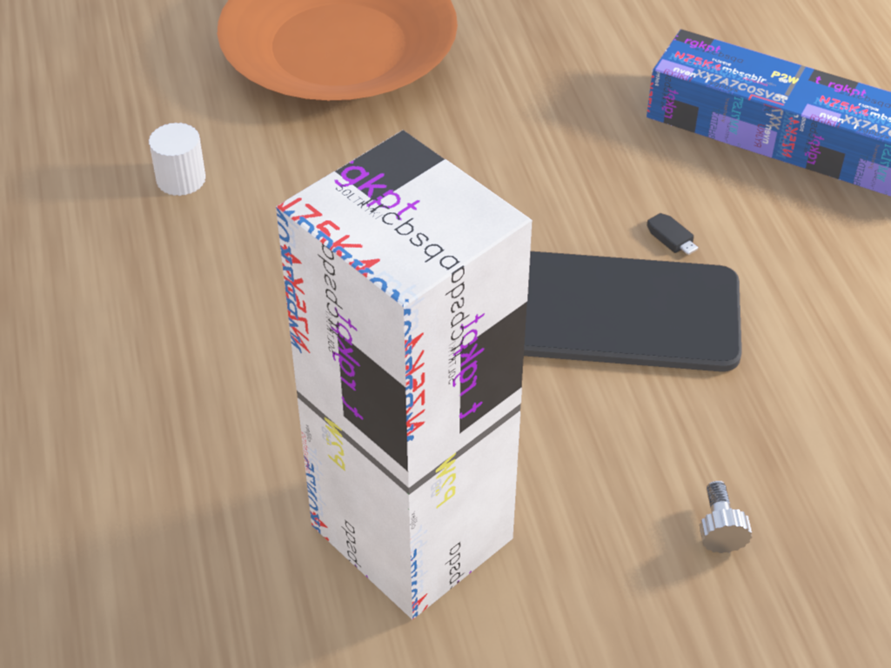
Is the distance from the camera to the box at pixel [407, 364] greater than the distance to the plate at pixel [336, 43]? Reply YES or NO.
NO
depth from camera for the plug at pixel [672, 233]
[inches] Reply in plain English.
Estimated at 34.4 in.
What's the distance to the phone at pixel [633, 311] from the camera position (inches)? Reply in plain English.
About 32.7 in.
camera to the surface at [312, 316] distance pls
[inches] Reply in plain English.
I'd say 24.1 in.
